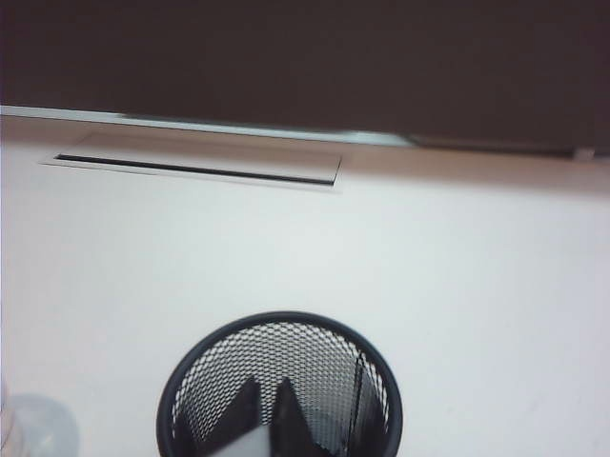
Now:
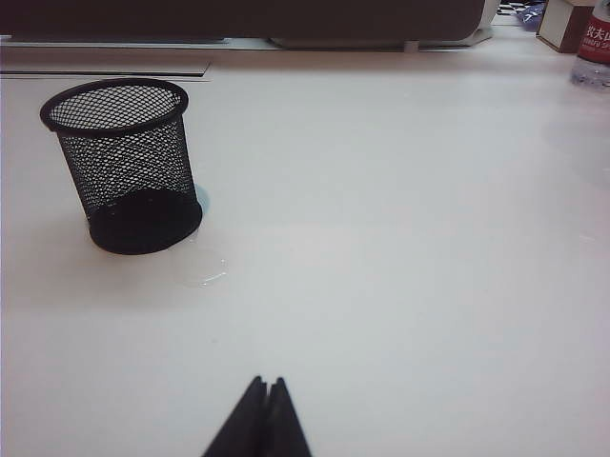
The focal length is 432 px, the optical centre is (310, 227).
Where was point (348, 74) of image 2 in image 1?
[513, 192]
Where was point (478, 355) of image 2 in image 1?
out of view
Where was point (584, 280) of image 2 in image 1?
out of view
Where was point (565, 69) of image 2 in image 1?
out of view
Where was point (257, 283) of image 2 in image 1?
out of view
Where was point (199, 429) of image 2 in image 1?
out of view
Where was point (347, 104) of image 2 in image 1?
[527, 245]
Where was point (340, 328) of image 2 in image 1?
out of view
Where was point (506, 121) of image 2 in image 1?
out of view
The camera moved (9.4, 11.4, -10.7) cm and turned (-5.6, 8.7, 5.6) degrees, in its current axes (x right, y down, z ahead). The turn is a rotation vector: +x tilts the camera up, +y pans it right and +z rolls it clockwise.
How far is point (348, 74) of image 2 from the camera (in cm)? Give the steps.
In image 1: (513, 192)
Lens distortion: small
Without the rotation = (513, 192) rotated by (5.6, -8.7, -5.6) degrees = (434, 136)
Parallax in x = 434 - 348 = 86 px
Pixels from centre = 434 - 310 = 124 px
Depth = (focal length · move right - pixels from centre · move ahead) / parallax = (432 · 9.4 - 124 · (-10.7)) / 86 = (4060.8 - (-1326.8)) / 86 = 5387.6 / 86 = 62.6 cm
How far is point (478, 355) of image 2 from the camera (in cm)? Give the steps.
In image 1: out of view, so can't triangulate
Estimated depth ≈ 25.1 cm
